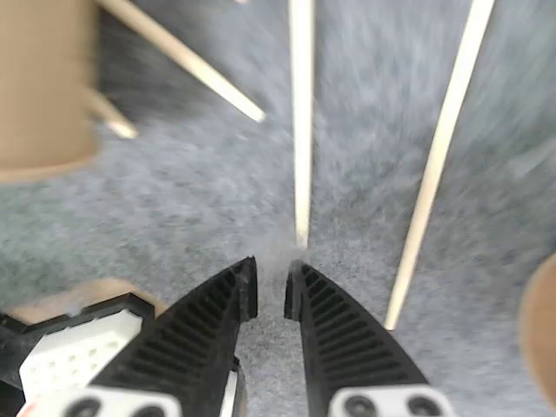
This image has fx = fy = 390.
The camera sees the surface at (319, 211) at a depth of 163 mm.
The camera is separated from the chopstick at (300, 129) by 142 mm.
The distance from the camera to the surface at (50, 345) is 183 mm.
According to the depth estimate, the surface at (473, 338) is 194 mm from the camera.
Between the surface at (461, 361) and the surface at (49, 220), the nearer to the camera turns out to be the surface at (49, 220).
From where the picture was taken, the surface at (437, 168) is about 149 mm away.
